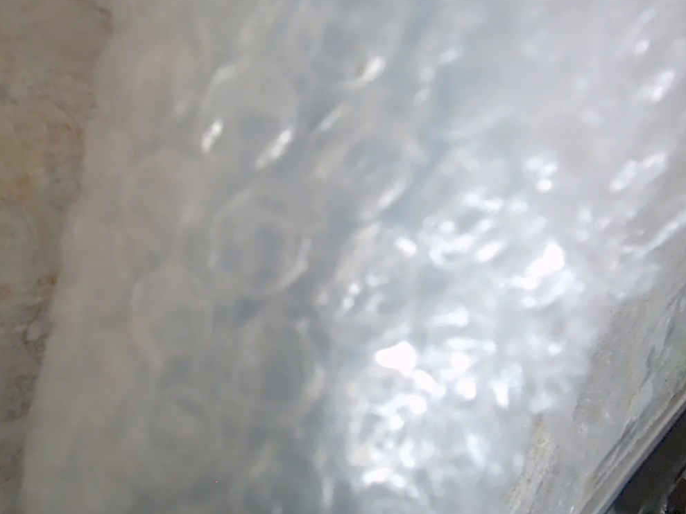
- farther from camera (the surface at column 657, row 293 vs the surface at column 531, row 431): surface at column 657, row 293
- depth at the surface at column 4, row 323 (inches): 2.6
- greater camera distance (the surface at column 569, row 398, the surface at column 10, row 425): surface at column 569, row 398
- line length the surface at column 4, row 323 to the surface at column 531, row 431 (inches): 8.1
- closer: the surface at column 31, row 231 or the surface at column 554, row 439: surface at column 31, row 231
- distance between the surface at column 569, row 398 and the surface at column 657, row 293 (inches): 2.7
